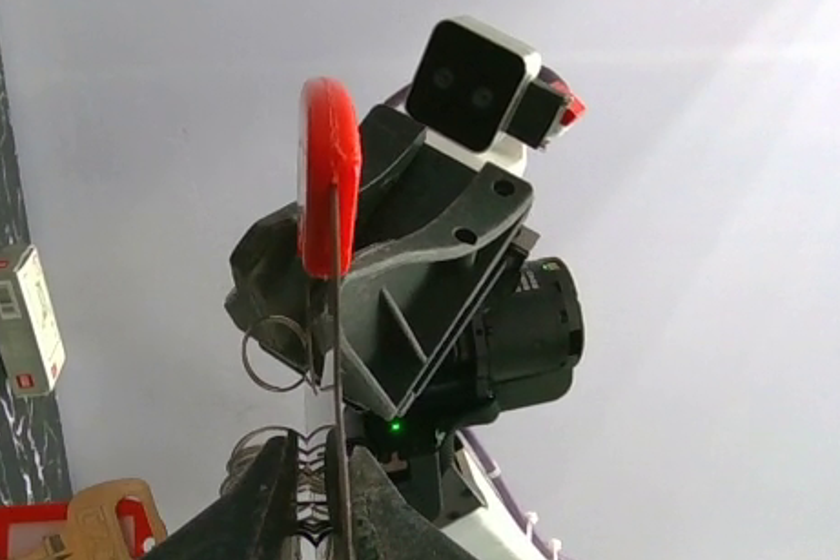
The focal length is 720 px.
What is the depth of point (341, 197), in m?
0.150
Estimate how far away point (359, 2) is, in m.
0.688
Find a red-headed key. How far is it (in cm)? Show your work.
Position in the image: (330, 132)
Edges: (299, 178), (359, 178)
Apparent size = 359 - 299 = 60 px
True size ≈ 1.3 cm
Depth = focal length × true size / apparent size = 720 × 1.3 / 60 = 15.6 cm
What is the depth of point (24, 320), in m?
0.563
